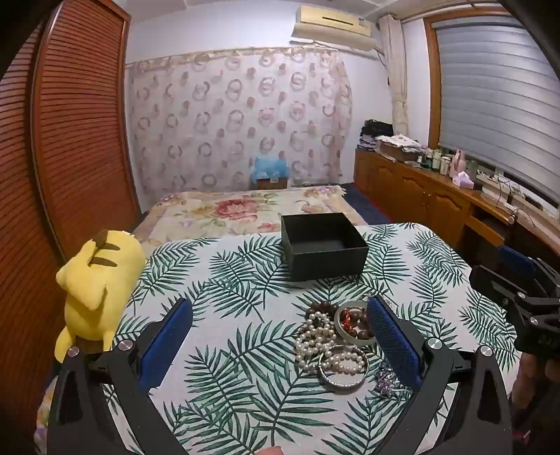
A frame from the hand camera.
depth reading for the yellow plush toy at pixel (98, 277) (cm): 41.9
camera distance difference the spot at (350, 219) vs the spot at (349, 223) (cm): 76.3
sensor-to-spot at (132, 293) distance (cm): 30.0
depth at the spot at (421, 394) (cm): 4.0
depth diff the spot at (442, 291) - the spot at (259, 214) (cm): -93.1
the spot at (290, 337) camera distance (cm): 25.3
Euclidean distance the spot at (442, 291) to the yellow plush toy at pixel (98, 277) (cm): 78.8
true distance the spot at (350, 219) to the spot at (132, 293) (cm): 109.2
